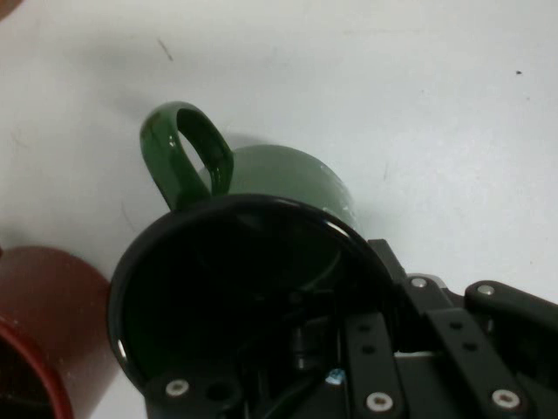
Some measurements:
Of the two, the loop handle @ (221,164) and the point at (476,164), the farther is the point at (476,164).
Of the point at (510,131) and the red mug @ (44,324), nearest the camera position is the red mug @ (44,324).
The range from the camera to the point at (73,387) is 19.6 cm.
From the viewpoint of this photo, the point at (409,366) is 11.4 cm away.
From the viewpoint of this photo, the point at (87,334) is 21.8 cm away.
